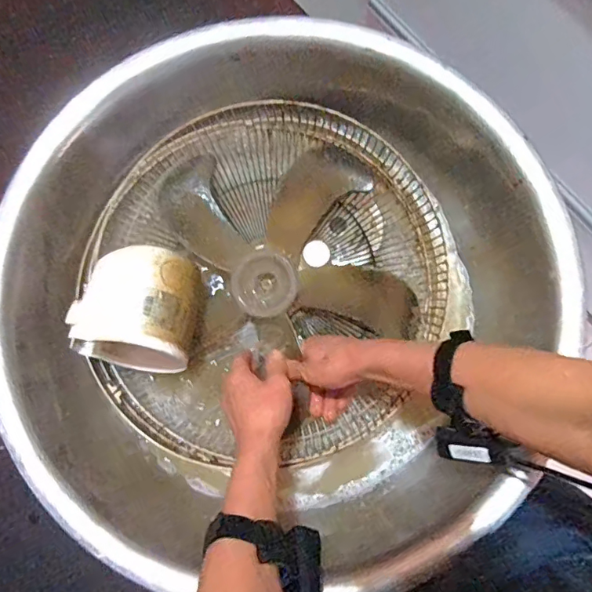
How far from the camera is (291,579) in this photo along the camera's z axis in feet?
1.348

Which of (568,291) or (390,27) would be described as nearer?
(568,291)

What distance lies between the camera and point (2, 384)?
19.32 inches

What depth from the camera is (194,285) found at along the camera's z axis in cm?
58.5

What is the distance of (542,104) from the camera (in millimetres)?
1023

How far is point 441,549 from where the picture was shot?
472 mm

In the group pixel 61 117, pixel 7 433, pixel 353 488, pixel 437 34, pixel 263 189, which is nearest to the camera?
pixel 7 433

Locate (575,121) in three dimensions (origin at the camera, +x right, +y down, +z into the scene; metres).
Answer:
(0.556, -0.347, 0.979)

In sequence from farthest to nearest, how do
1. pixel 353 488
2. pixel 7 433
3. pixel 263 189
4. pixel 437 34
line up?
1. pixel 437 34
2. pixel 263 189
3. pixel 353 488
4. pixel 7 433

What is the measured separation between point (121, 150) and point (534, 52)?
0.810 m

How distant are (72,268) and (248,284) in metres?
0.217

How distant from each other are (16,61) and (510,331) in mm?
1227

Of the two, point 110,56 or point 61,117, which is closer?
point 61,117

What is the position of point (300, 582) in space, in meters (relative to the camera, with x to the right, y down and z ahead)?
(0.004, 0.244, 0.413)

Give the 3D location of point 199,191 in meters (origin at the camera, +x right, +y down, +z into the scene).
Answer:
(-0.125, -0.135, 0.635)

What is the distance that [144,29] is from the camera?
45.63 inches

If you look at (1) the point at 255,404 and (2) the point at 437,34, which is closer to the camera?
(1) the point at 255,404

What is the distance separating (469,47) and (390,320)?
0.791 metres

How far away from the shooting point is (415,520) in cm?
51.0

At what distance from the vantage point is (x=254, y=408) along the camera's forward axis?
1.626ft

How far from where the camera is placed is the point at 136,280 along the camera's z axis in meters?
0.572

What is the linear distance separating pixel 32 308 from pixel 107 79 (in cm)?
27.4

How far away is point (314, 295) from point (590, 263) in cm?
88.3
